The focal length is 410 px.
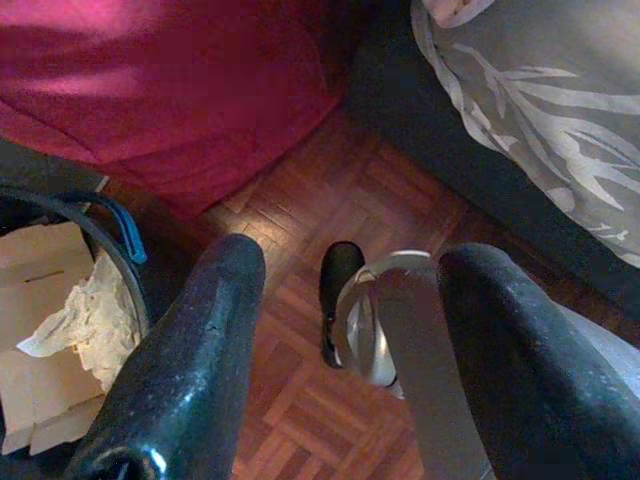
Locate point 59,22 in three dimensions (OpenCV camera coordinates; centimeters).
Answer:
(-14.7, -12.5, 22.6)

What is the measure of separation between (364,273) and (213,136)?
22.4 centimetres

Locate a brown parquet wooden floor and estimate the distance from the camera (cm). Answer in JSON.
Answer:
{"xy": [330, 199], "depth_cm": 65.6}

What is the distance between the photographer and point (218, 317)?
6.6cm

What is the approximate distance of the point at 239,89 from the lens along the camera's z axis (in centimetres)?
39.4

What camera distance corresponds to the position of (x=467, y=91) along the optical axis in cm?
36.7

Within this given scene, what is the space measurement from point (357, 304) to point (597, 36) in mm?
248

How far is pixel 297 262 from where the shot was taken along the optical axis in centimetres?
65.5

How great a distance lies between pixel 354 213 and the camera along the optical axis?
0.657m

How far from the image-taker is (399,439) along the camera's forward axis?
0.662 meters

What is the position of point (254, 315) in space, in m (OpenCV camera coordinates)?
(-0.013, 0.015, 0.082)

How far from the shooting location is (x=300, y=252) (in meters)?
0.655

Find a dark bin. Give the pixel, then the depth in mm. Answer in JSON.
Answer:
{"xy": [60, 330], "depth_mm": 504}

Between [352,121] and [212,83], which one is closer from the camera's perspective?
[212,83]

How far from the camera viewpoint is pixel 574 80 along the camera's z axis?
27.9 cm

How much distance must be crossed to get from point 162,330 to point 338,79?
1.812ft

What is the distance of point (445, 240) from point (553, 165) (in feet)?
1.018

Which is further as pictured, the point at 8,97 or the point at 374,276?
the point at 374,276

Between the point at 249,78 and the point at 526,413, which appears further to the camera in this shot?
the point at 249,78
